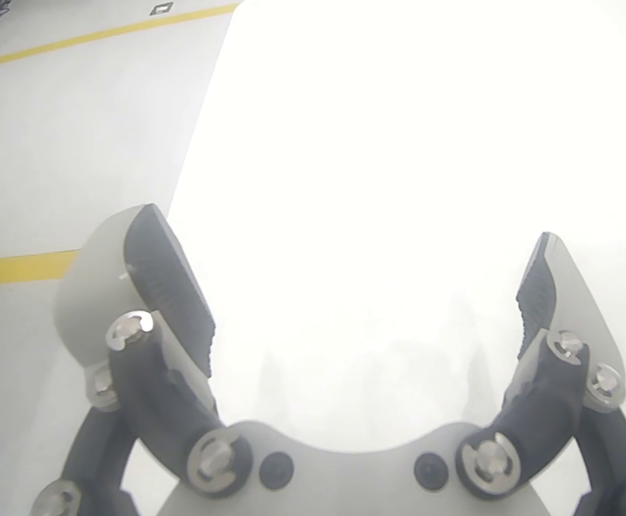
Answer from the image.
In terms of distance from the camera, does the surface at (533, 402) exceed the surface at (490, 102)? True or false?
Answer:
false
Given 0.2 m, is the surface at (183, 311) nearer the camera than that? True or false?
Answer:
true
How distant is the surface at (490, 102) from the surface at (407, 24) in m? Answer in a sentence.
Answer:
The surface at (490, 102) lies at a distance from the surface at (407, 24) of about 0.150 m.
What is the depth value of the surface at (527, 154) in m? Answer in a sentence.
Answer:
The camera depth at the surface at (527, 154) is 0.247 m.
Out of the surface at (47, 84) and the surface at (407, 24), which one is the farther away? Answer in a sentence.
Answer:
When the surface at (47, 84) and the surface at (407, 24) are compared by camera distance, the farther is the surface at (47, 84).
